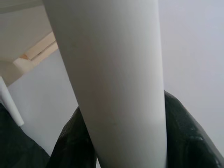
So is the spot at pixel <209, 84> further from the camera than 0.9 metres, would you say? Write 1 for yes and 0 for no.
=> 0
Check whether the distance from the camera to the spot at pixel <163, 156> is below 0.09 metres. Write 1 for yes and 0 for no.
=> 1
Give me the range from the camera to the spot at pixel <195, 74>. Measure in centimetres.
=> Roughly 40.5 centimetres.
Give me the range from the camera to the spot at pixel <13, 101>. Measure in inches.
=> It's 20.8 inches away.
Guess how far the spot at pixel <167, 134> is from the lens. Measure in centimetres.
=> I'd estimate 6.4 centimetres.
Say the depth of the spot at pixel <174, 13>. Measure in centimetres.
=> Close to 40.2 centimetres.
